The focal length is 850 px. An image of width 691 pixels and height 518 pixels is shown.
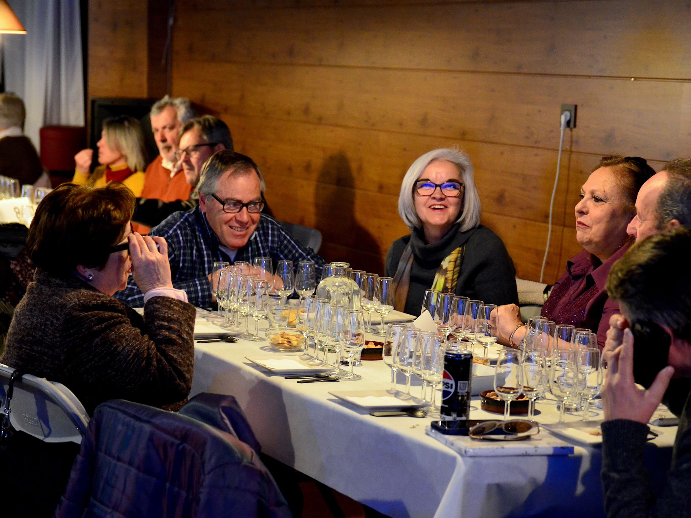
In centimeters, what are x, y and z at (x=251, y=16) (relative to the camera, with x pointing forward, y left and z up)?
(608, 67, 174)

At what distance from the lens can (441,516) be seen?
1836 mm

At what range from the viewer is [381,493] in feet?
6.73

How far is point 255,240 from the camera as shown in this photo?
148 inches

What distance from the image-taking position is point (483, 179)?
4.54 meters

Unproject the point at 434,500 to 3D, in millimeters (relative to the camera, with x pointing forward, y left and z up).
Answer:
(1915, -201, -546)

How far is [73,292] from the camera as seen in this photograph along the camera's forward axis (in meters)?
2.14

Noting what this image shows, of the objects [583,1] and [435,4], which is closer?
[583,1]

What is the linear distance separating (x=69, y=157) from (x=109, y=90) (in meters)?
0.81

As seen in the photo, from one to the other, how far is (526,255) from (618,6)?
1.28 m

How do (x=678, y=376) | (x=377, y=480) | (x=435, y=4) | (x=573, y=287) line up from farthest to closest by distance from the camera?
(x=435, y=4), (x=573, y=287), (x=377, y=480), (x=678, y=376)

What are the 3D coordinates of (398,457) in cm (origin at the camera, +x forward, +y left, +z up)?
(198, -12, -46)

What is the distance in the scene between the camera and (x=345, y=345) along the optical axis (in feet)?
7.71

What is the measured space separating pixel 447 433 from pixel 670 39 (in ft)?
8.22

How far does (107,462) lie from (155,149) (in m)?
5.19

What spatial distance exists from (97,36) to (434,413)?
590 centimetres

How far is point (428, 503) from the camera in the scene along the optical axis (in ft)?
6.35

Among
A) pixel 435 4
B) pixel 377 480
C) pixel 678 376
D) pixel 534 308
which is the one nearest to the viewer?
pixel 678 376

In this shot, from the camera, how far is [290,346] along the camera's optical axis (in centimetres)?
271

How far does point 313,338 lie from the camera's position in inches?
103

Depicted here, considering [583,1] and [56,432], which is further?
[583,1]

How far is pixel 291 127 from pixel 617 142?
2.53 meters

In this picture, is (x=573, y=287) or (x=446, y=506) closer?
(x=446, y=506)
